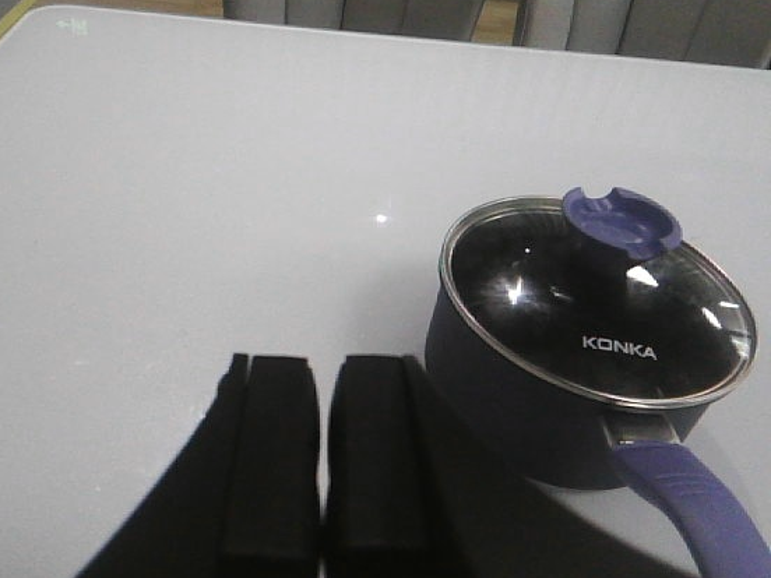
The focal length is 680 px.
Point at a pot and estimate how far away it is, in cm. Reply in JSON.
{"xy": [585, 335], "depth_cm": 34.6}
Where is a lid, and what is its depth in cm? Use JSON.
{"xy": [585, 289], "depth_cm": 36.7}
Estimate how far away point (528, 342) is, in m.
0.350
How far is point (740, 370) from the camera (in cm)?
35.0
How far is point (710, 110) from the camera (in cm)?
79.8
